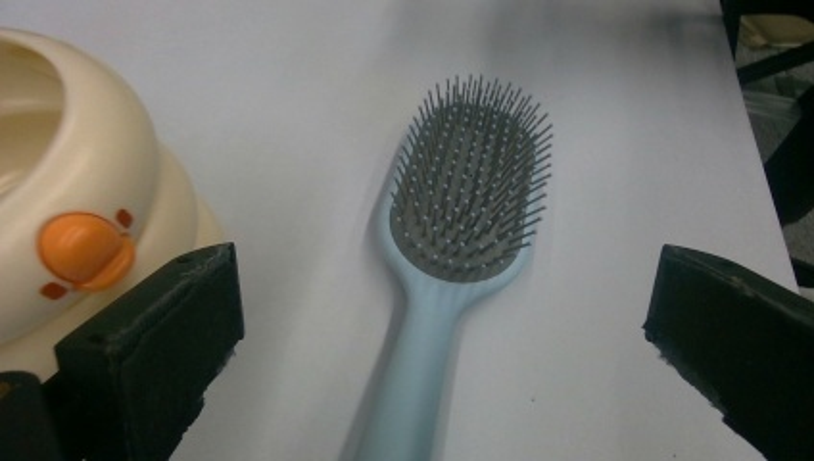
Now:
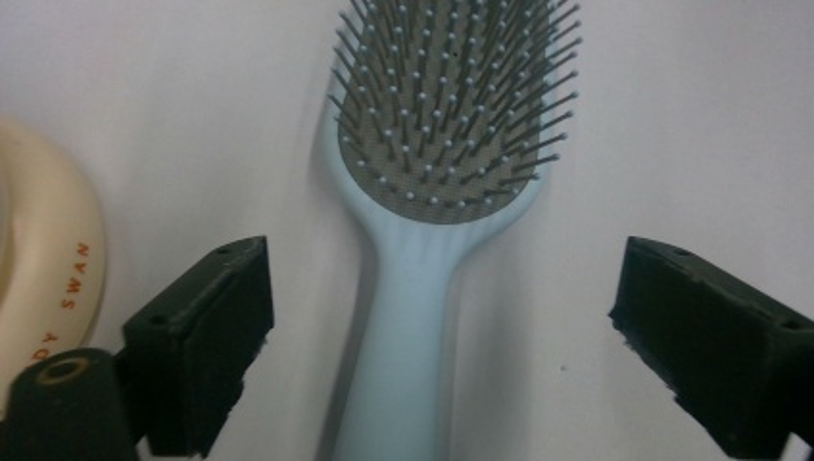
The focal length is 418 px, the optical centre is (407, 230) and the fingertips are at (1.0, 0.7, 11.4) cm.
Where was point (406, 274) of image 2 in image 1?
[425, 315]
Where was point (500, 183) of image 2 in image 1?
[494, 258]
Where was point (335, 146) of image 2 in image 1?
[386, 223]
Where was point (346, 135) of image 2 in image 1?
[398, 216]
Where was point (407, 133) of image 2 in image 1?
[436, 220]
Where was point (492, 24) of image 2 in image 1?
[495, 160]
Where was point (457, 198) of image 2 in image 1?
[464, 264]
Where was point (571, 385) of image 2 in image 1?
[537, 413]
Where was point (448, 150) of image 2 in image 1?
[461, 233]
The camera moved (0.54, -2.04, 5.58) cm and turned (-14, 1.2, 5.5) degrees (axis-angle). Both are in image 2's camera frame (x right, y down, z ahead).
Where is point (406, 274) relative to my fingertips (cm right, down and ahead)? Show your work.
Match in image 1: (425, 315)
Lens distortion: small
With the camera's turn undone = (425, 315) rotated by (14, -1.2, -5.5) degrees = (419, 210)
Parallax in y = 210 - 274 = -64 px
Pixels from centre = 210 - 230 = -20 px
Depth = (focal length * move down - pixels from centre * move ahead) / parallax = (418 * (-2.04) - (-20) * 5.58) / (-64) = (-852.72 - (-111.6)) / (-64) = -741.12 / (-64) = 11.6 cm
Right of the camera = (x - centre x) * depth / focal length = (406 - 407) * 11.6 / 418 = 0.0 cm
Down from the camera = (y - centre y) * depth / focal length = (274 - 230) * 11.6 / 418 = 1.2 cm
Offset = (right, down, depth) - fingertips = (0.0, 1.2, 11.6) - (1.0, 0.7, 11.4) = (-1.0, 0.5, 0.2) cm
Would closing now pinch that exact spot? yes
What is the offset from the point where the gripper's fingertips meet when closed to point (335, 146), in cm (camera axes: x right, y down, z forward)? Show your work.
Match in image 1: (386, 223)
Lens distortion: small
With the camera's turn undone = (386, 223) rotated by (14, -1.2, -5.5) degrees = (371, 121)
Parallax in x = 371 - 335 = 36 px
Pixels from centre = 371 - 407 = -36 px
Depth = (focal length * move right - pixels from centre * move ahead) / parallax = (418 * 0.54 - (-36) * 5.58) / 36 = (225.72 - (-200.88)) / 36 = 426.6 / 36 = 11.9 cm
Right of the camera = (x - centre x) * depth / focal length = (335 - 407) * 11.9 / 418 = -2.0 cm
Down from the camera = (y - centre y) * depth / focal length = (146 - 230) * 11.9 / 418 = -2.4 cm
Offset = (right, down, depth) - fingertips = (-2.0, -2.4, 11.9) - (1.0, 0.7, 11.4) = (-3.0, -3.1, 0.5) cm
Would closing now pinch that exact spot? no
